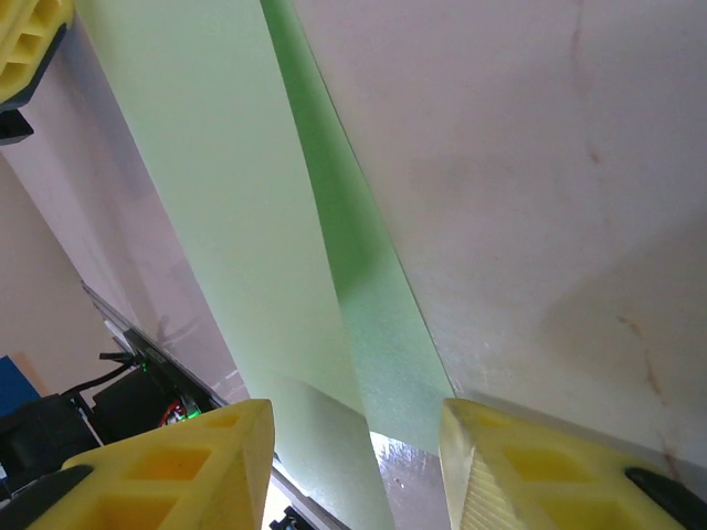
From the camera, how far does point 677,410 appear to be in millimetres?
62

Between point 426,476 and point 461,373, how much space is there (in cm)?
5.5

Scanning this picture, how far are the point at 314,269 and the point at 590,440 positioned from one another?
72 millimetres

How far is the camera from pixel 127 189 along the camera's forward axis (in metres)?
0.21

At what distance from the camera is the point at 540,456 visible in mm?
71

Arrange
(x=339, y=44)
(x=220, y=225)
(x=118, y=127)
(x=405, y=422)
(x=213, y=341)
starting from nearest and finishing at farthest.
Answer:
1. (x=339, y=44)
2. (x=405, y=422)
3. (x=220, y=225)
4. (x=118, y=127)
5. (x=213, y=341)

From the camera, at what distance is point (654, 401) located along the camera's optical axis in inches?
2.52

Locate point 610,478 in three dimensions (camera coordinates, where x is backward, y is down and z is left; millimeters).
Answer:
(-61, 30, -37)

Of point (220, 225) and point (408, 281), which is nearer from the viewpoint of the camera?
point (408, 281)

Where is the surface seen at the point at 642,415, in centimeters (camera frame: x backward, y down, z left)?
(-6.7, 2.3, -4.5)

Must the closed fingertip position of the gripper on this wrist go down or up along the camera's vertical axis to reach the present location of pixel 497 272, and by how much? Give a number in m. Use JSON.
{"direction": "up", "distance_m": 0.032}

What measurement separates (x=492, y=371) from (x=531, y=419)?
1.2 centimetres

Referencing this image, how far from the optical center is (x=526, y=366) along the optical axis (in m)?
0.08

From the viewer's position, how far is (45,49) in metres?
0.14

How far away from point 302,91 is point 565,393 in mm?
74

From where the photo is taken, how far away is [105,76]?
6.09 inches

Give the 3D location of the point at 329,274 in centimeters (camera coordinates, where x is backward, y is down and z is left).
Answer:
(-11.1, 0.2, 0.5)

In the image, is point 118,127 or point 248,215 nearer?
point 248,215

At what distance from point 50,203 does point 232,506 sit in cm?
49.9

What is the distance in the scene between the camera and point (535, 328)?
0.240 feet

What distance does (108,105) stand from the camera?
169 mm

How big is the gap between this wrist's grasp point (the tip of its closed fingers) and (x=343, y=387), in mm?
48

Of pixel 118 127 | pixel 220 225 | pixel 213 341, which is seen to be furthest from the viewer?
pixel 213 341

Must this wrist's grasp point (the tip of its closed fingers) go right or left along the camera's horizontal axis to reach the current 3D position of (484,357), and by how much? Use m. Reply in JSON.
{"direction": "right", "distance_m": 0.025}

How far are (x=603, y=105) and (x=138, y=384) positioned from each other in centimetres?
44.1

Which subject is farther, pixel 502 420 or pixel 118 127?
pixel 118 127

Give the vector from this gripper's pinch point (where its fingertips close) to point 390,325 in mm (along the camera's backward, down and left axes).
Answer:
(-10, -19, -8)
